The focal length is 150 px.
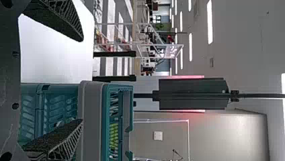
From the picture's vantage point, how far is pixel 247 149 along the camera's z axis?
80.31 inches

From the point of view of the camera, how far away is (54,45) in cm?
50.0

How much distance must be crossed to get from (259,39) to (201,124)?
166.4cm

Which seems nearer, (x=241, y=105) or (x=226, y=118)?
(x=226, y=118)

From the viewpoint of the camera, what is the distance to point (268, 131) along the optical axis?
6.630 feet

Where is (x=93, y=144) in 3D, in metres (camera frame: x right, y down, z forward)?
(-0.092, 0.121, 0.269)

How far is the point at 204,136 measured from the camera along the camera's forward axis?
212.2cm

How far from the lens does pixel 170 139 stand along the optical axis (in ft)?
7.12

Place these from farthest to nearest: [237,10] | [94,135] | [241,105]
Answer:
[237,10] > [241,105] > [94,135]

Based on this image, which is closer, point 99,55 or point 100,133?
point 100,133

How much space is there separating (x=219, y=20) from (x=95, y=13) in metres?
3.03

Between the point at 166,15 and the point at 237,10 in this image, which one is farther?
the point at 166,15

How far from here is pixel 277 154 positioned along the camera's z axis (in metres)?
1.88

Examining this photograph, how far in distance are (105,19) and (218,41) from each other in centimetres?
279.8

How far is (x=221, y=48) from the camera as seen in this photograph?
3.53 metres

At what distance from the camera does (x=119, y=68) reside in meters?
4.46

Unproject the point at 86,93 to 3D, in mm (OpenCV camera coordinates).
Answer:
(-106, 26, 275)

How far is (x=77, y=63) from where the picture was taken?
63.5 centimetres

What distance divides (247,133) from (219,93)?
3.813 ft

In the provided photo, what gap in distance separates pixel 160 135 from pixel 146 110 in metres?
0.43

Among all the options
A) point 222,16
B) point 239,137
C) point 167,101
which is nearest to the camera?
point 167,101

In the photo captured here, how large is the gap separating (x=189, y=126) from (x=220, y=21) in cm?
290.9

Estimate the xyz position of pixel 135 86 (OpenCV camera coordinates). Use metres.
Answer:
(-0.114, 0.101, 2.341)
